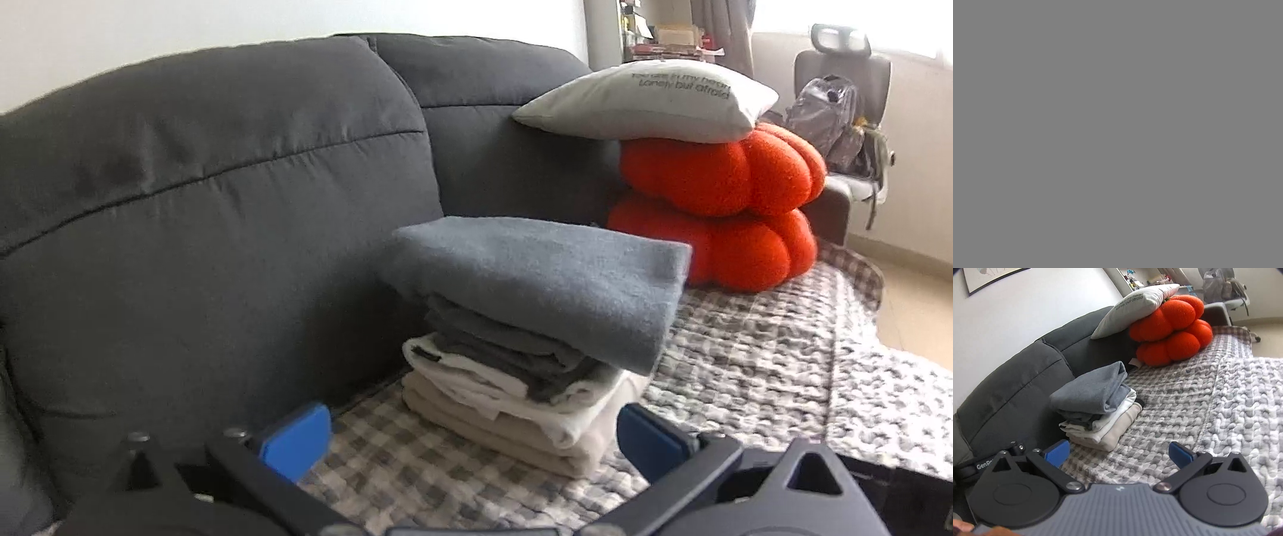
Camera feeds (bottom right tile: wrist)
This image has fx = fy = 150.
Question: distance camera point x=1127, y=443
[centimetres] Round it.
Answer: ~35 centimetres

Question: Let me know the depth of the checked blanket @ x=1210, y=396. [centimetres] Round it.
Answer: ~30 centimetres

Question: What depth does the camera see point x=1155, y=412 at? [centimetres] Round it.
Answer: ~39 centimetres

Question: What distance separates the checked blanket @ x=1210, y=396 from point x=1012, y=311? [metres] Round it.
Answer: ~1.06 metres

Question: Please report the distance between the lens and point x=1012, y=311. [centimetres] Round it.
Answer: ~62 centimetres

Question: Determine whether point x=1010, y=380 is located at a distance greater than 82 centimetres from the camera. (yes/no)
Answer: No

